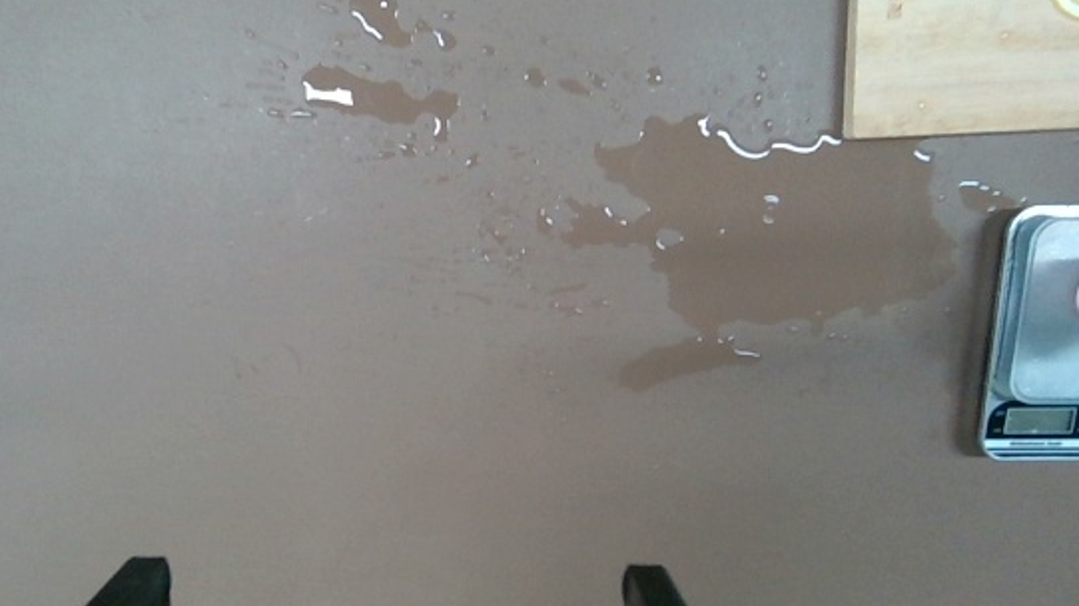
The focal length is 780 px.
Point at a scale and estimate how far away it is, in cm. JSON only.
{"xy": [1032, 371], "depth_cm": 58.5}
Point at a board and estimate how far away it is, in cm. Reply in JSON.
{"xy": [962, 46], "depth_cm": 55.8}
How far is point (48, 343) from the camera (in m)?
0.624
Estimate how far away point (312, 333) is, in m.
0.621
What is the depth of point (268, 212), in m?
0.602
